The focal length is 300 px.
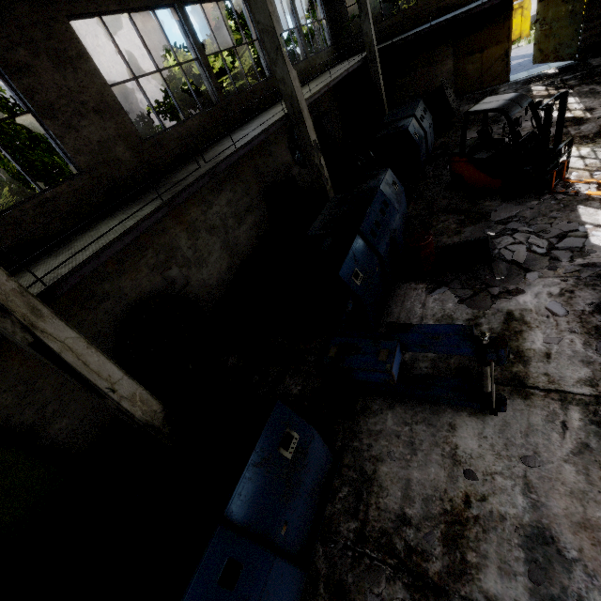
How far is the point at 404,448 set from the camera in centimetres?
481

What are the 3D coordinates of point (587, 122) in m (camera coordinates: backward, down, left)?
(-10.38, -6.14, -9.90)

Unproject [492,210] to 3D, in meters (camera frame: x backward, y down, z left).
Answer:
(-8.60, -2.57, -5.50)

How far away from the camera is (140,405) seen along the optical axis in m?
4.87

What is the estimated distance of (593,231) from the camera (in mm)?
6703

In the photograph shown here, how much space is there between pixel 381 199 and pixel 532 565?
7297 millimetres

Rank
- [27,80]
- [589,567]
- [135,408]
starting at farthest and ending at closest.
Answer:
[27,80] → [135,408] → [589,567]

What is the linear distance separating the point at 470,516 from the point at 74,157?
9769 mm

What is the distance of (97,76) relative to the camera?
7.04 metres

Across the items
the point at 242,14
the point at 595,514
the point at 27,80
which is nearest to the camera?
the point at 595,514

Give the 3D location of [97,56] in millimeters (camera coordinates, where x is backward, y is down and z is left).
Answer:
(-77562, -62898, 52476)

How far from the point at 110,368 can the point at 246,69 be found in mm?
20347

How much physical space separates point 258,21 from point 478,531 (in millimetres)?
11661

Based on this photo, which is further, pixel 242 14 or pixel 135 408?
pixel 242 14

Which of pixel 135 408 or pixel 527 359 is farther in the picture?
pixel 527 359

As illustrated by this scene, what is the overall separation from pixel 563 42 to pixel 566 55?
0.65 meters

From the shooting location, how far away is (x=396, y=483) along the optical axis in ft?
14.7

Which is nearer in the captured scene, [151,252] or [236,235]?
[151,252]

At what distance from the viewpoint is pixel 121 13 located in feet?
24.9

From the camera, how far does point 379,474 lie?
4656 mm

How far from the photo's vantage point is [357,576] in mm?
3885

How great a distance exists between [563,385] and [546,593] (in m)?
2.72

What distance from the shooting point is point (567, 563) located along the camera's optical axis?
3332mm
